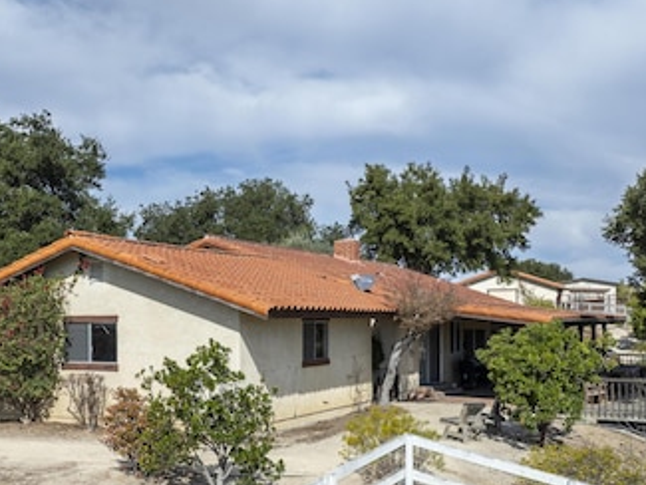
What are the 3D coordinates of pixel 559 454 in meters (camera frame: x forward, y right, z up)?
(11.35, 3.45, -3.17)

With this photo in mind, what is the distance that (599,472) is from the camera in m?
11.2

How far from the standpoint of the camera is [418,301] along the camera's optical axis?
18986mm

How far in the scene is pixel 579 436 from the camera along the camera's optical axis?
670 inches

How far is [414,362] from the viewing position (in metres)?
22.6

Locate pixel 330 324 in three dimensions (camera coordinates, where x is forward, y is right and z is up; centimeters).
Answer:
(1847, 16, -209)

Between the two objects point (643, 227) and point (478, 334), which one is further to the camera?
point (478, 334)

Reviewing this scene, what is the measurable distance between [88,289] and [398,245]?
26094 mm

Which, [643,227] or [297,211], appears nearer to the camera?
[643,227]

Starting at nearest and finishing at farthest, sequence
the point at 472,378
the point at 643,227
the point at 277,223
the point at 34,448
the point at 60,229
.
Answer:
the point at 34,448, the point at 643,227, the point at 472,378, the point at 60,229, the point at 277,223

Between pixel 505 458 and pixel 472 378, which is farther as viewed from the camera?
pixel 472 378

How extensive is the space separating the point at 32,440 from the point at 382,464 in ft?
25.5

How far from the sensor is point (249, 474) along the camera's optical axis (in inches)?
361

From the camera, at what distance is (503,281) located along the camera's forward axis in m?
45.1

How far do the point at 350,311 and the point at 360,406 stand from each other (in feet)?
10.7

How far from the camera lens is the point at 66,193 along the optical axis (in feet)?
151

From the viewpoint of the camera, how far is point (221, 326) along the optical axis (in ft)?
49.2

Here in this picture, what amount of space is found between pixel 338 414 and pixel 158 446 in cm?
969

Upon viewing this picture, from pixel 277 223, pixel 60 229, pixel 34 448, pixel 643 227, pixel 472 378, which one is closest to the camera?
pixel 34 448

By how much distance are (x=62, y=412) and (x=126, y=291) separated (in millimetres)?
3442

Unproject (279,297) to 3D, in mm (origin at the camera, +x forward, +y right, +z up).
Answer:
(16005, -987, -1214)

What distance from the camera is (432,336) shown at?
24.7 m

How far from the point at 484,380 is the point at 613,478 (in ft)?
47.2
